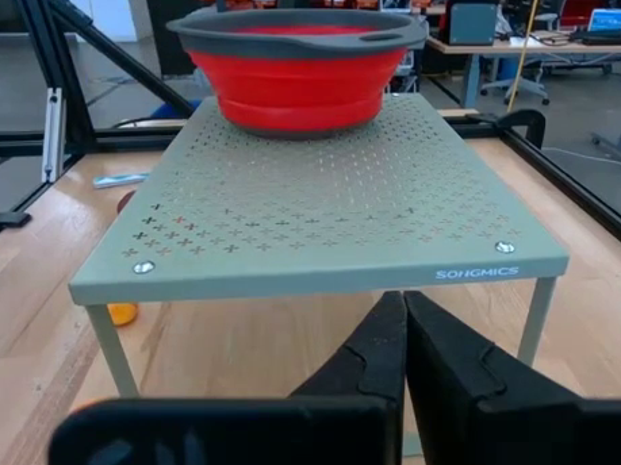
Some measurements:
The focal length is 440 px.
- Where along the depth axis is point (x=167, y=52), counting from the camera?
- 4516 millimetres
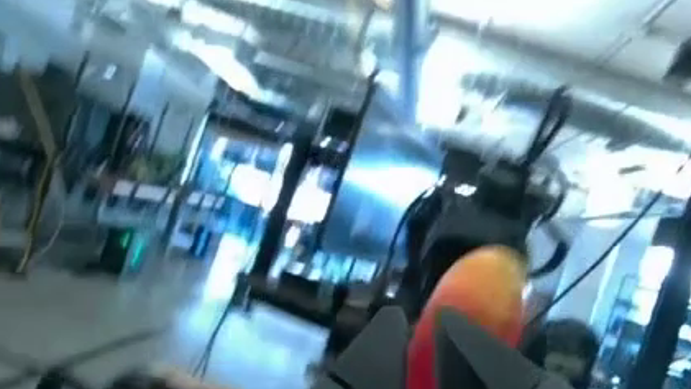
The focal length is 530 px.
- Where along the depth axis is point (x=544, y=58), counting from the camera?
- 4011 millimetres
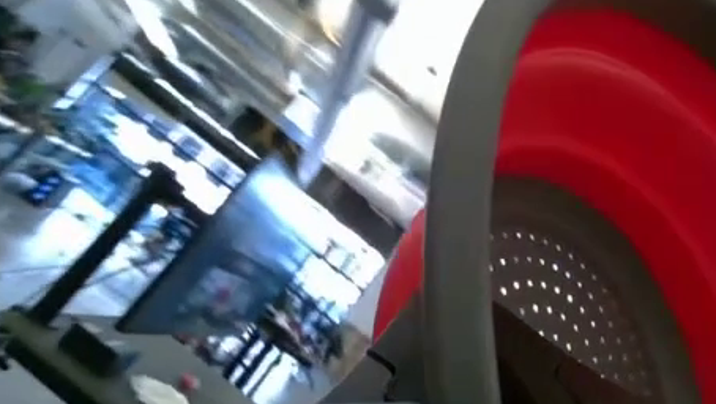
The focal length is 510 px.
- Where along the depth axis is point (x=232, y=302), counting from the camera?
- 1186 millimetres
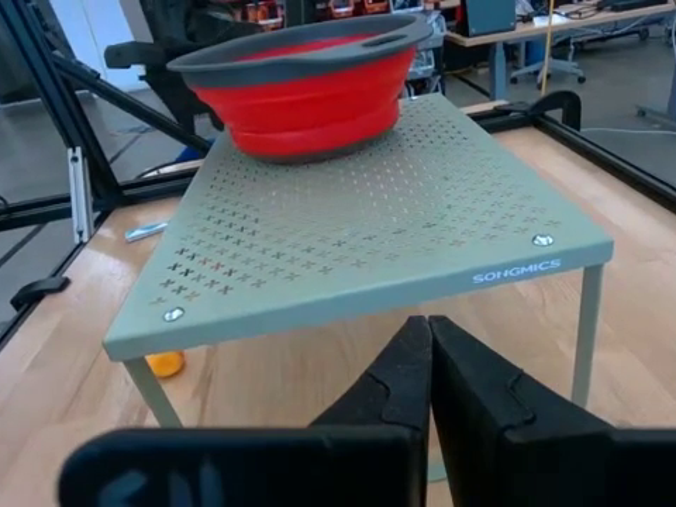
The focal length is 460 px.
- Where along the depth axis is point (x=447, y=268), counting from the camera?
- 198 millimetres
